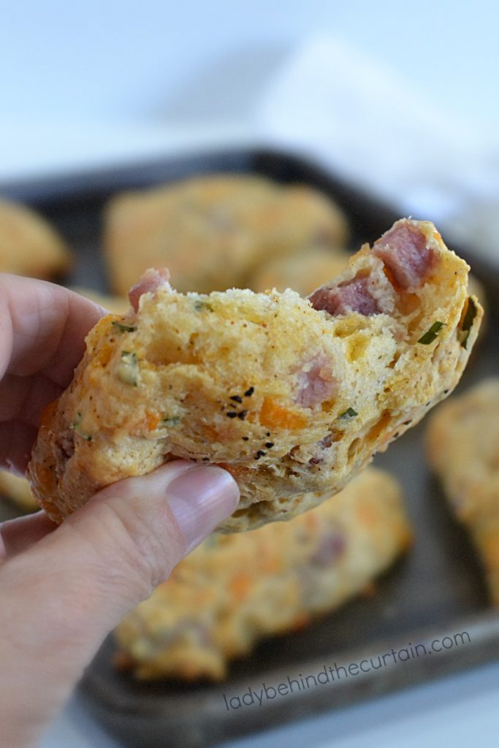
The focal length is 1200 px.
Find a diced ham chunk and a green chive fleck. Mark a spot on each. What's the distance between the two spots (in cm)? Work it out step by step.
Diced ham chunk: at (346, 299), depth: about 20.7 cm
Green chive fleck: at (467, 322), depth: about 21.4 cm
Difference in the image plane: about 2.3 cm
Depth difference = 21.4 - 20.7 = 0.7 cm
Straight-line distance = sqrt(difference in the image plane^2 + depth difference^2) = sqrt(2.3^2 + 0.7^2) = 2.4 cm
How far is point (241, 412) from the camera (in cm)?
19.2
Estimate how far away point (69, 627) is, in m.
0.194
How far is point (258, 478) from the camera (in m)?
0.209
